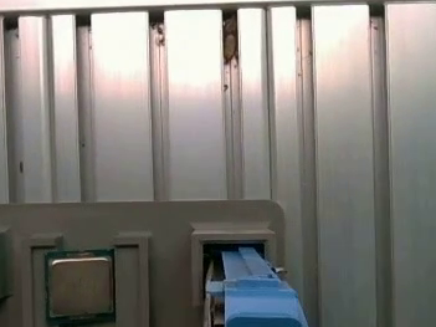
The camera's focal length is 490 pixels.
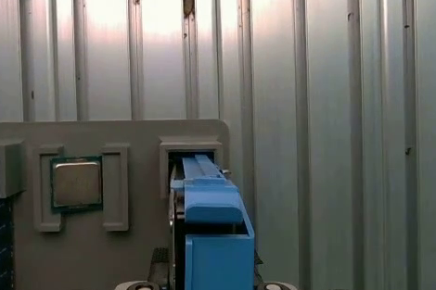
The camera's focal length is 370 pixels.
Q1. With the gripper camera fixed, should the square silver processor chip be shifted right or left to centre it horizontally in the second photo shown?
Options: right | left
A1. right

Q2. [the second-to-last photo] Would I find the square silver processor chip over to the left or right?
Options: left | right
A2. left

